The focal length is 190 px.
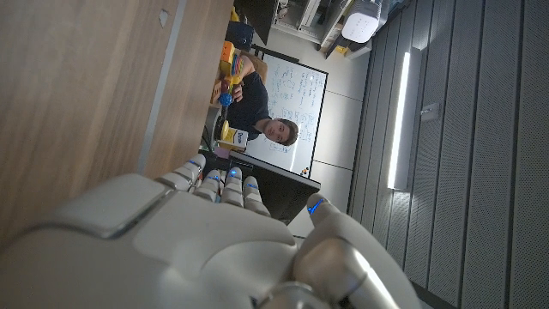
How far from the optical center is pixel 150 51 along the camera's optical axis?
0.668 ft

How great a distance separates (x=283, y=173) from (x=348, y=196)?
1952 mm

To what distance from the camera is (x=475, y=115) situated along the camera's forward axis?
1.23 m

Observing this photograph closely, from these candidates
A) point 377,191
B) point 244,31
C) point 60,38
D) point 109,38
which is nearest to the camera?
point 60,38

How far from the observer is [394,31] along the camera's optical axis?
7.104 feet

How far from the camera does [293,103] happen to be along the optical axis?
6.739ft

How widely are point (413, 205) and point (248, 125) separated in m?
1.46

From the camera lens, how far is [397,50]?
2057mm

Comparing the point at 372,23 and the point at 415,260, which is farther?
the point at 372,23

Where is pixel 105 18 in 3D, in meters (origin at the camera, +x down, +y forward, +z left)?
(-0.096, 0.141, 0.122)

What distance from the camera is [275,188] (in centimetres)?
75.8

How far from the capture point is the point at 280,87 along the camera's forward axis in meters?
2.04

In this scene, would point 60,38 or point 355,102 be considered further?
point 355,102

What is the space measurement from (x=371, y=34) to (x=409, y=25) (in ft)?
1.47

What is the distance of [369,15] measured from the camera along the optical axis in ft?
5.68

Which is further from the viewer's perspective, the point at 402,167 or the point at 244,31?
the point at 402,167

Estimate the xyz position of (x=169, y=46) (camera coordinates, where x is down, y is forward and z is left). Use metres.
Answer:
(-0.131, 0.239, 0.127)

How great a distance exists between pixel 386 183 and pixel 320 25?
6.063 ft

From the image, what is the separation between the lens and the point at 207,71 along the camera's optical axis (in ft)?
1.37

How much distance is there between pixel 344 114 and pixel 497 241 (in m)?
1.72

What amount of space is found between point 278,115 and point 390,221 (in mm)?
1414

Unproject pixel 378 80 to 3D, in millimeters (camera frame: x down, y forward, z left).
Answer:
(-872, 2275, -1292)

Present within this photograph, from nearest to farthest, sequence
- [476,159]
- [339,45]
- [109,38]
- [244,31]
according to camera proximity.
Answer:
[109,38] → [244,31] → [476,159] → [339,45]
